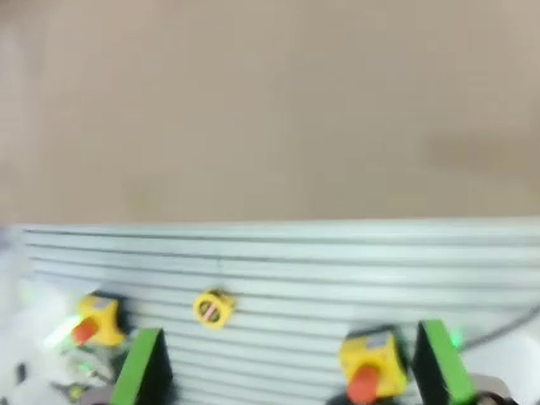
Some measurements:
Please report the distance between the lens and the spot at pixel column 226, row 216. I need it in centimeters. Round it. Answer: Around 49 cm.
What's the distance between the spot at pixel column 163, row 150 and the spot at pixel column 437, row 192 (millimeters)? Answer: Close to 288 mm.
